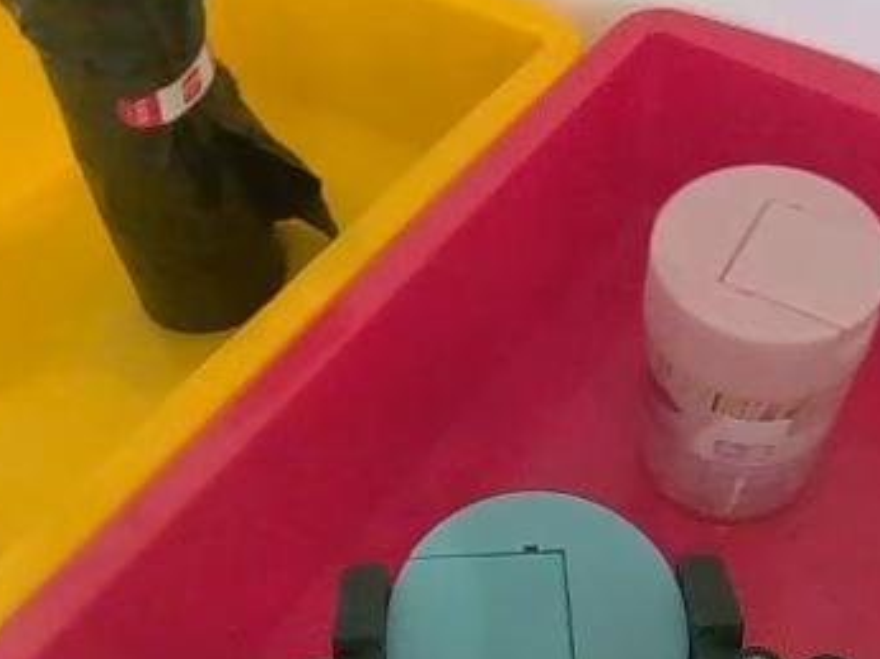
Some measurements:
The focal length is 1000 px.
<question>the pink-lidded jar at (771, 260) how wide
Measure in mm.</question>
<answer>Approx. 46 mm.</answer>
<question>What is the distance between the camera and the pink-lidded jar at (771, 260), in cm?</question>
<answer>Approx. 20.4 cm.</answer>
